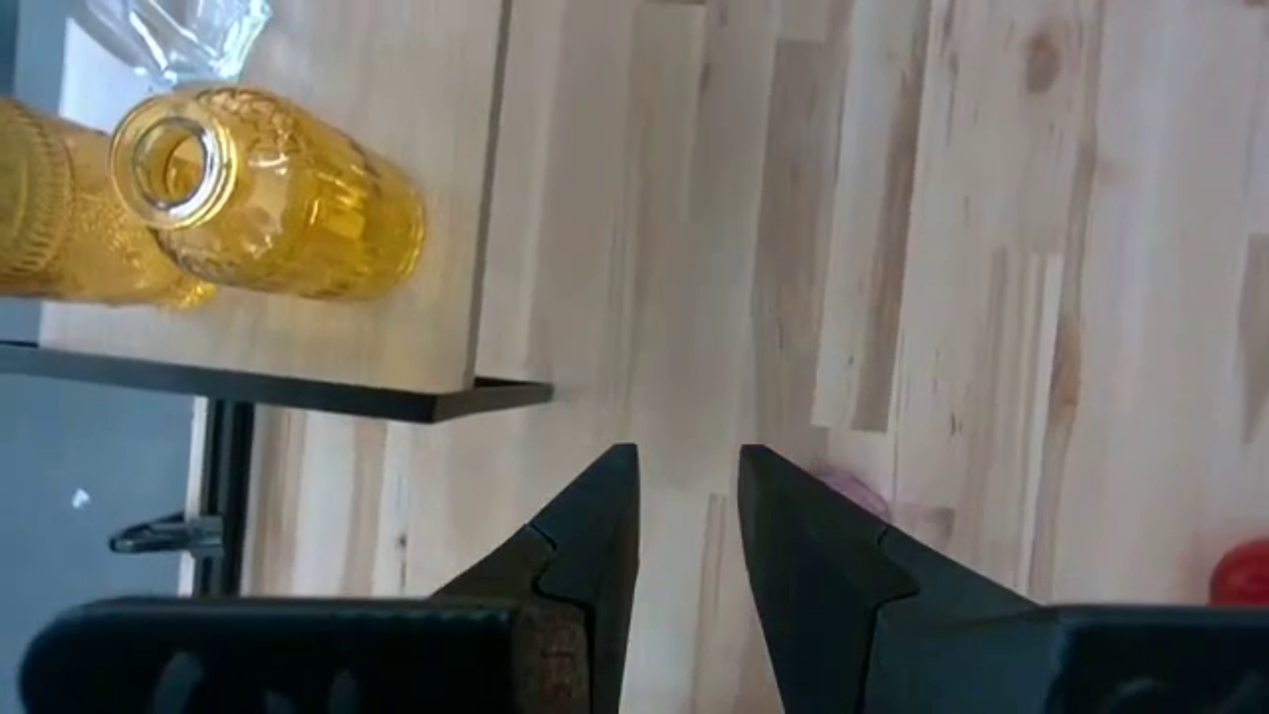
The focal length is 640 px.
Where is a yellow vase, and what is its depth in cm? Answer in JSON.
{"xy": [284, 211], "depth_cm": 18.7}
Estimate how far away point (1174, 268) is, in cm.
36.0
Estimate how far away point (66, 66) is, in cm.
28.0
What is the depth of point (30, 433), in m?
1.411
